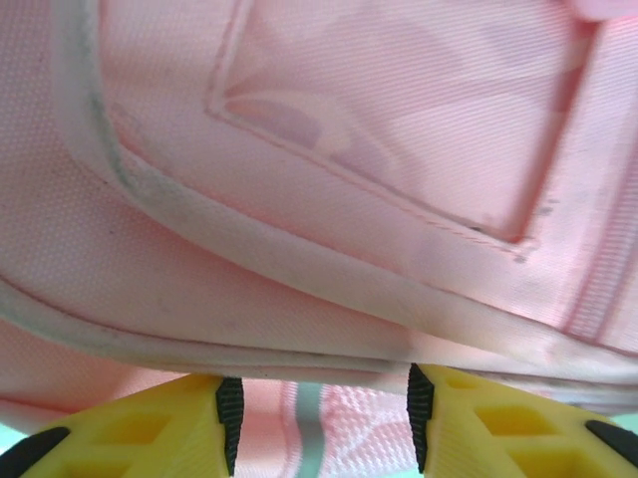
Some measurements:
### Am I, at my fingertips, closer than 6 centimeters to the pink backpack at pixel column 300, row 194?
yes

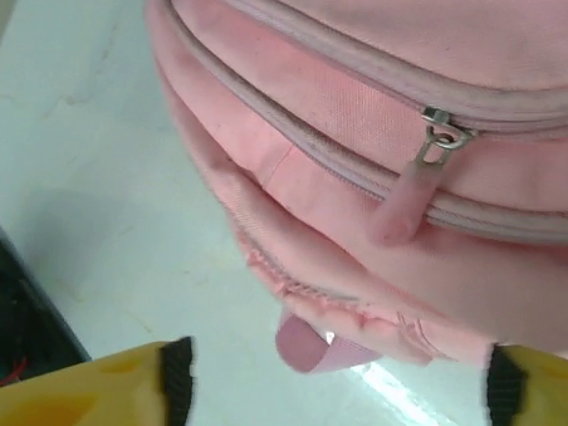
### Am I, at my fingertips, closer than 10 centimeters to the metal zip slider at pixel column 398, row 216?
yes

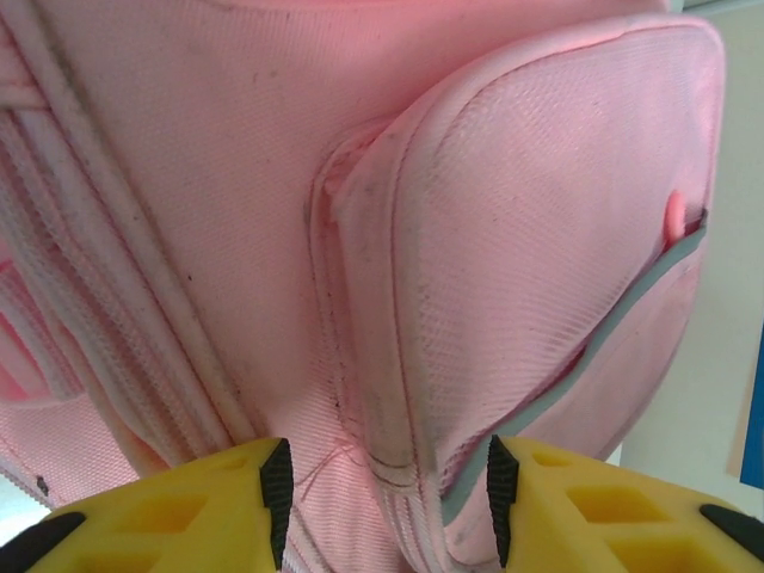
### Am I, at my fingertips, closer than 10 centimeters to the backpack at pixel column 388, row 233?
yes

